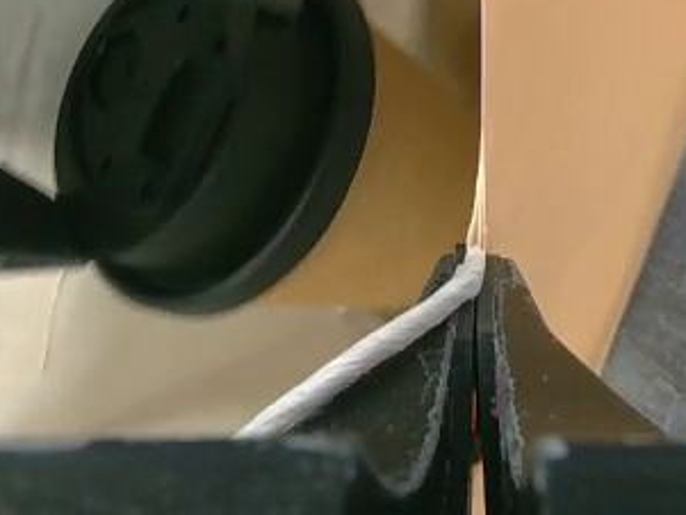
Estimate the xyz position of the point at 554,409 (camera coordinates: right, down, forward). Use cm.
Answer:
(2.0, 1.4, 8.5)

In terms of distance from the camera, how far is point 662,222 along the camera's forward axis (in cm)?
40.7

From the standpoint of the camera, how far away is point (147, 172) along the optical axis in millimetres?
197

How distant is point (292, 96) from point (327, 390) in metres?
0.101

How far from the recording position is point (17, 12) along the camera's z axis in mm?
217

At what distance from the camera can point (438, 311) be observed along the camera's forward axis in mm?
116

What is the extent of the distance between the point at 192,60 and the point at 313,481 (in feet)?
0.561

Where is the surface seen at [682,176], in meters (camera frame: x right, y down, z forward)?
(0.161, -0.037, 0.405)

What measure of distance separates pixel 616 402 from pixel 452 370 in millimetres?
19

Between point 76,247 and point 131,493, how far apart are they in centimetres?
17.8

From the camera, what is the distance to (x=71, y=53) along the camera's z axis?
0.226 meters

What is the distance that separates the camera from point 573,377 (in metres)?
0.093

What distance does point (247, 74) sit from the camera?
0.178 metres

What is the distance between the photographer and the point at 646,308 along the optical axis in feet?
1.338

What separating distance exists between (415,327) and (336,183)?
0.079 meters

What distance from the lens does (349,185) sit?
18.9 cm

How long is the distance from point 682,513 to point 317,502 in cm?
1.3

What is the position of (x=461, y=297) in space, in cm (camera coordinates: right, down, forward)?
(1.6, 0.5, 12.1)
